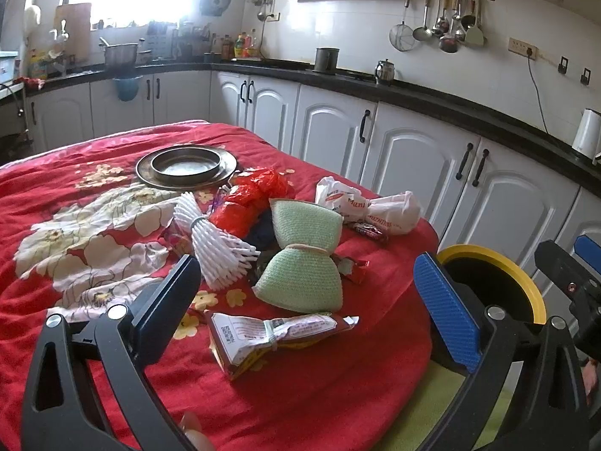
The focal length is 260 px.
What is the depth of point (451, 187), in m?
0.795
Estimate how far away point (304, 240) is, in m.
0.266
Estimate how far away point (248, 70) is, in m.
1.310
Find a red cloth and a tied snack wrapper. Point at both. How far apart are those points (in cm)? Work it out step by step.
Red cloth: at (343, 389), depth ~ 17.2 cm
Tied snack wrapper: at (395, 214), depth ~ 35.8 cm
Gap across the image ~ 16.4 cm
Depth gap = 35.8 - 17.2 = 18.6 cm
Straight-line distance = sqrt(gap across the image**2 + depth gap**2) = sqrt(16.4**2 + 18.6**2) = 24.8 cm
